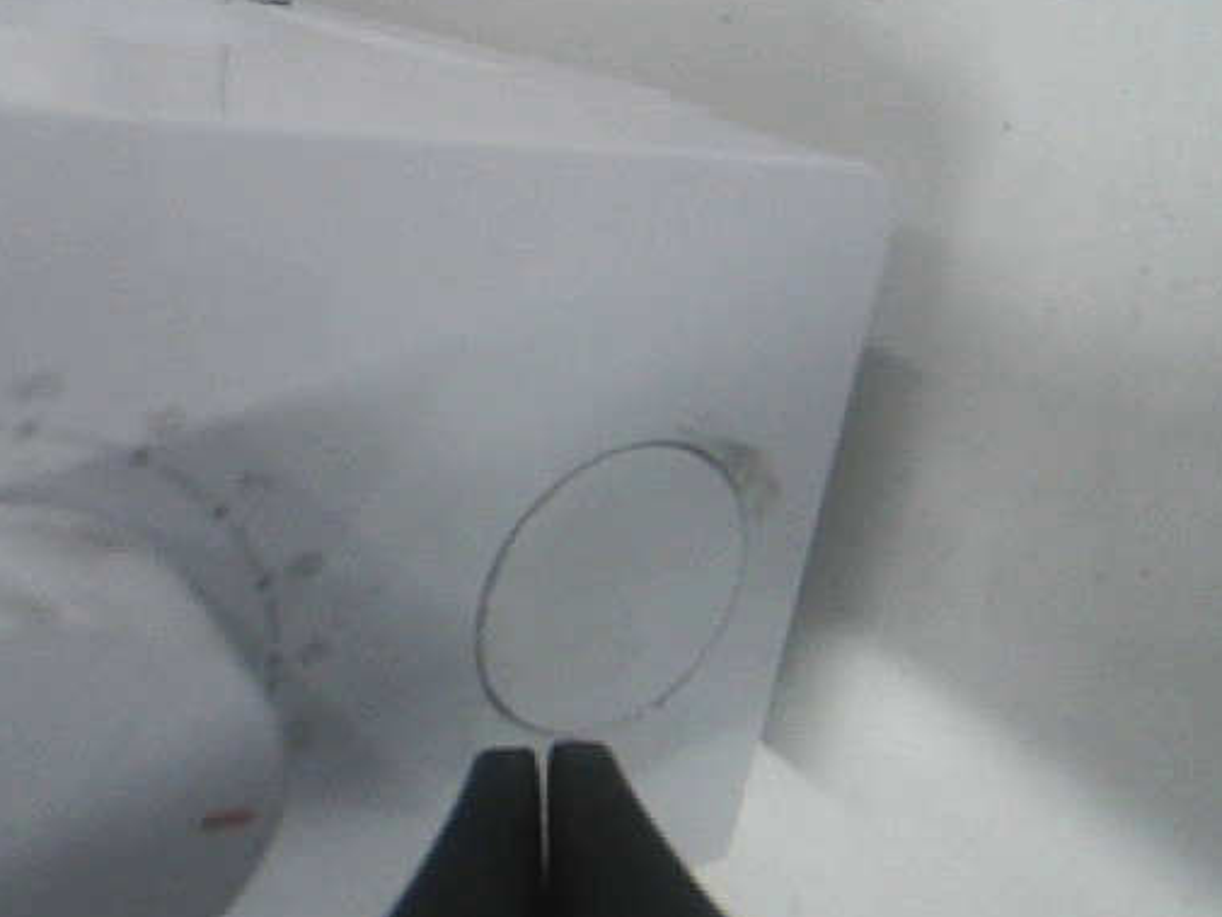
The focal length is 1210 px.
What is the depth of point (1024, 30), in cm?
12.9
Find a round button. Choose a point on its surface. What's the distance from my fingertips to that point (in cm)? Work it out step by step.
Where the fingertips would meet: at (518, 837), depth ~ 12.0 cm
Round button: at (613, 584), depth ~ 12.4 cm
Forward = object depth - fingertip depth = 12.4 - 12.0 = 0.4 cm
Right of the fingertips ~ 1.0 cm
Down from the fingertips ~ -2.5 cm
Total distance = sqrt(forward**2 + right**2 + down**2) = sqrt(0.4**2 + 1.0**2 + (-2.5)**2) = 2.7 cm
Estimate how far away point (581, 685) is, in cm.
12.9
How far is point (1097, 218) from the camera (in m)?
0.12
